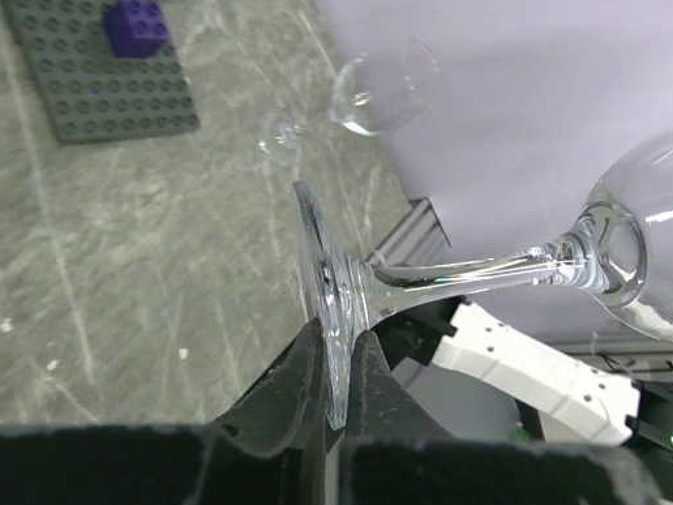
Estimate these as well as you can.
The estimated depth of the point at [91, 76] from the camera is 16.8in.
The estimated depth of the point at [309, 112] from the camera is 25.2in.
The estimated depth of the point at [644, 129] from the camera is 23.3in.
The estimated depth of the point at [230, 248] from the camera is 20.4in.
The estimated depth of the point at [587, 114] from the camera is 24.3in.
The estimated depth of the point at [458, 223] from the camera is 31.3in.
